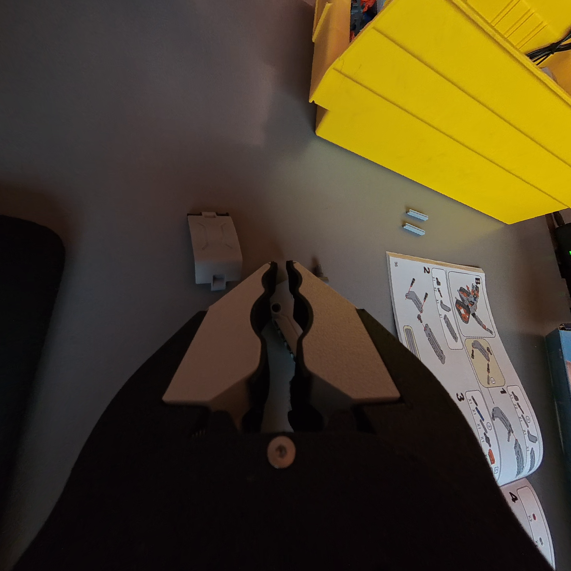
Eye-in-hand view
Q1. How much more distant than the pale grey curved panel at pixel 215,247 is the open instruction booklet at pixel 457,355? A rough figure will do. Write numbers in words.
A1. Seven centimetres.

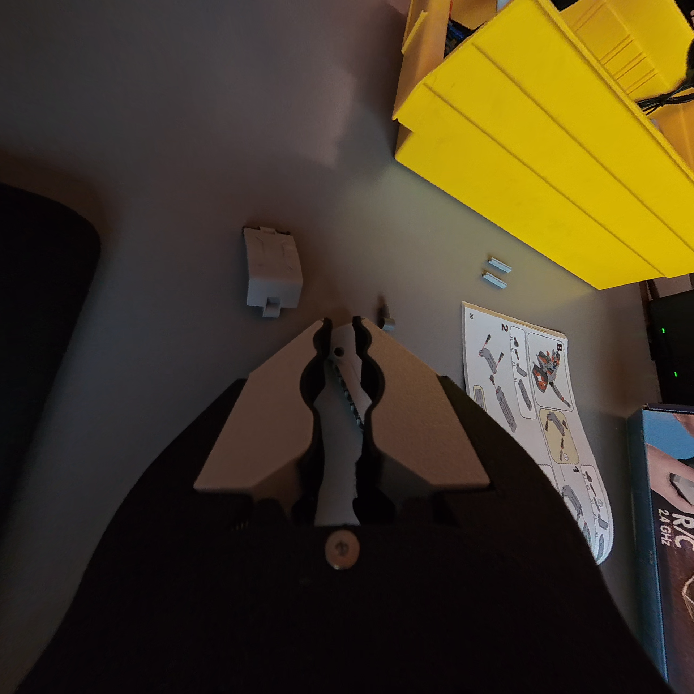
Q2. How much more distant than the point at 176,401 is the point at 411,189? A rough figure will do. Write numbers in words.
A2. Nine centimetres.

